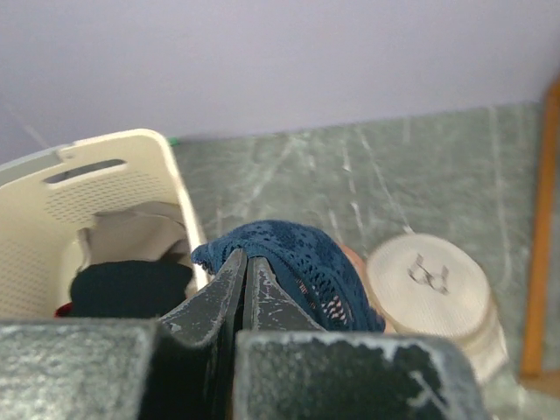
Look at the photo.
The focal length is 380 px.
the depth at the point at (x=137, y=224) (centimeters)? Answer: approx. 57.2 centimeters
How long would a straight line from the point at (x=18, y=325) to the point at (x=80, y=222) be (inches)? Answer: approx. 24.3 inches
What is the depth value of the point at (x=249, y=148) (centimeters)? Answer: approx. 68.1 centimeters
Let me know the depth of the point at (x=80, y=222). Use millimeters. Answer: approx. 578 millimeters
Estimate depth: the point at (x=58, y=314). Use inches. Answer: approx. 20.2 inches
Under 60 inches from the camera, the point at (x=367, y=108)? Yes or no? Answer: yes
